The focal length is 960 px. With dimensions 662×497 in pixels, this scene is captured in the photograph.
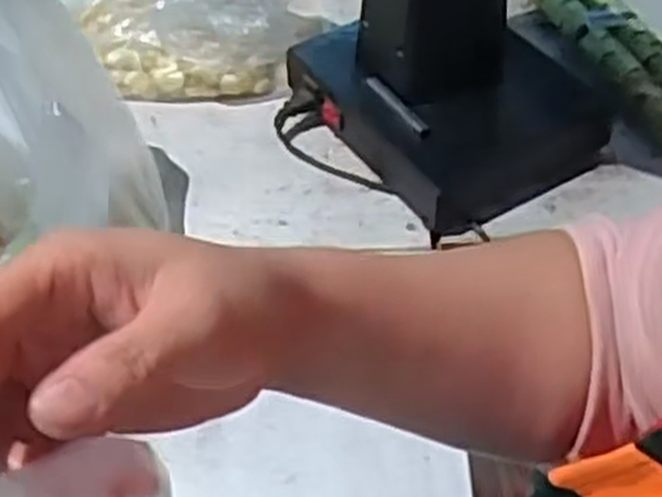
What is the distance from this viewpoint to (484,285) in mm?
391

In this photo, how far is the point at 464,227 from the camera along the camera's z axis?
0.887 m

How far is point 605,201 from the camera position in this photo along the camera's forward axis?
92.1 centimetres

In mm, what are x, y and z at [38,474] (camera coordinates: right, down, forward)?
(-79, 61, 255)

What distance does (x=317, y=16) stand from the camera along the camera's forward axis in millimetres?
1097

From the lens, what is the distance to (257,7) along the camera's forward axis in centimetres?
101.9

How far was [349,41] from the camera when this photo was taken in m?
0.985

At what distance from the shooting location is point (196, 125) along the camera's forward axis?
986 millimetres

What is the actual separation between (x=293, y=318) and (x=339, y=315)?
2.5 centimetres

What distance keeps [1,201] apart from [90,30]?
36.6 centimetres

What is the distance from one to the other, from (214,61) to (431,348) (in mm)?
685

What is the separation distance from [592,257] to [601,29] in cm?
66.6

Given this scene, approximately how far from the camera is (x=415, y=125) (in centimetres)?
88.8

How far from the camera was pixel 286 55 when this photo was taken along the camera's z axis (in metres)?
1.006

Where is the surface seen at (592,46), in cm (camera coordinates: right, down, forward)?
(26.6, -21.0, 101.6)

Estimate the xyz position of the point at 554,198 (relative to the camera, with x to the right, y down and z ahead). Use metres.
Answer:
(0.204, -0.047, 0.914)
